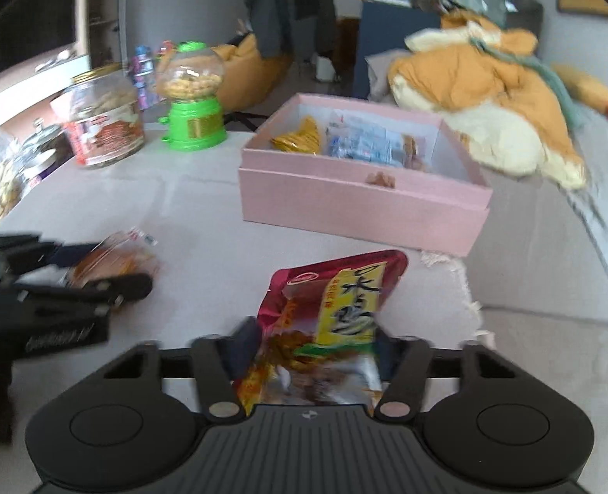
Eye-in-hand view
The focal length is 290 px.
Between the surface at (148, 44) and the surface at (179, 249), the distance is 3259 millimetres.
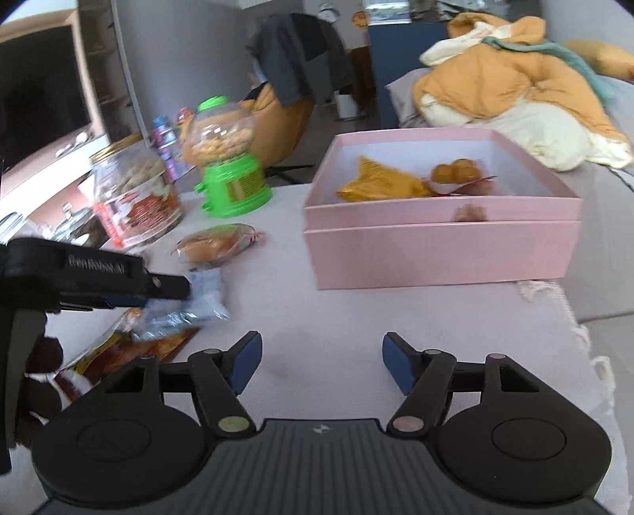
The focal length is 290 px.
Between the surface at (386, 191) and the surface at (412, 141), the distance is 135 millimetres.
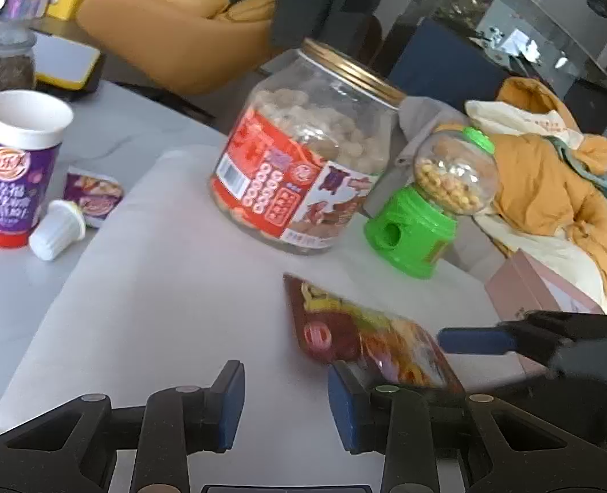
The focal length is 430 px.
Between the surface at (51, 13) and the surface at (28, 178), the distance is 2887 millimetres.
